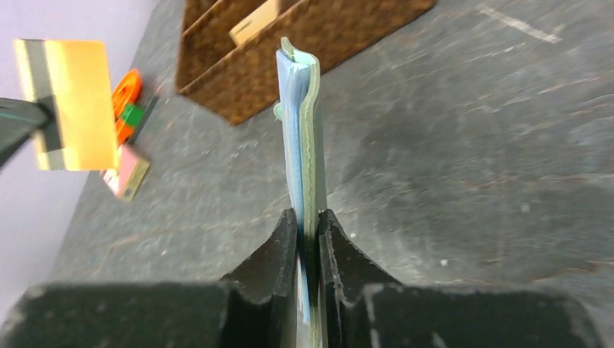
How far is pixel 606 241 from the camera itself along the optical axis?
0.180 meters

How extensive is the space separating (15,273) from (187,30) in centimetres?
60.5

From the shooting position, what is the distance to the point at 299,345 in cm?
7.4

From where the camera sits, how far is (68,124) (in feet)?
0.803

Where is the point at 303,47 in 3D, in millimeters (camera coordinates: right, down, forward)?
(-3, -112, 325)

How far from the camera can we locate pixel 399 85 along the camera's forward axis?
29.6 centimetres

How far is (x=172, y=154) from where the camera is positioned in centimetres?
50.9

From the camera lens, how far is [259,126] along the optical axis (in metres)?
0.400

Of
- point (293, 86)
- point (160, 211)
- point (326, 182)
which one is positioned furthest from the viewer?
point (160, 211)

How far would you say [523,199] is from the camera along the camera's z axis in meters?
0.210

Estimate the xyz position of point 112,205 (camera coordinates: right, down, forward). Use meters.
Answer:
(-0.311, 0.050, 0.587)

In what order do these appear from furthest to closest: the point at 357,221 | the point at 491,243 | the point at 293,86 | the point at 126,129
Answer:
the point at 126,129, the point at 357,221, the point at 491,243, the point at 293,86

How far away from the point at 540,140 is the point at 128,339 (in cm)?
24.3

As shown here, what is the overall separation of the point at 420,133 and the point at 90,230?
0.575 metres

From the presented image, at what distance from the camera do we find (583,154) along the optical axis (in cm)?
19.8

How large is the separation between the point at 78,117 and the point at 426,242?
9.68 inches

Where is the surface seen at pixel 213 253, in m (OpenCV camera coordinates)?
(-0.096, 0.082, 0.380)

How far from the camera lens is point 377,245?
10.30 inches

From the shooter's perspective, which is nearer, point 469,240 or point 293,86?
point 293,86

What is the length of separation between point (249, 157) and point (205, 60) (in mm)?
140

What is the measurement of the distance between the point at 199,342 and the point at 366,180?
26.2 centimetres

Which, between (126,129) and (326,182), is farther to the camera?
(126,129)

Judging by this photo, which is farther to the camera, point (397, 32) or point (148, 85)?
point (148, 85)
